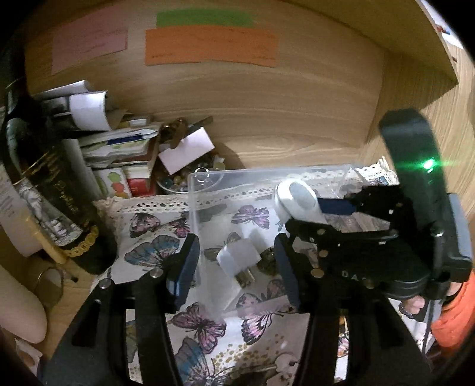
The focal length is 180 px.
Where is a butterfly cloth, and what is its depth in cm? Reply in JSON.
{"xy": [154, 249], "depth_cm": 19.9}
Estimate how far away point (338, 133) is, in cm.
37.8
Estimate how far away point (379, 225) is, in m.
0.25
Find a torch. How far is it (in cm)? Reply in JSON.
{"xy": [300, 203], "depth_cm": 18.1}
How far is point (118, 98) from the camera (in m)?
0.21
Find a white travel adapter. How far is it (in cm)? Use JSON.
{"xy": [239, 256], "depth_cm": 17.7}
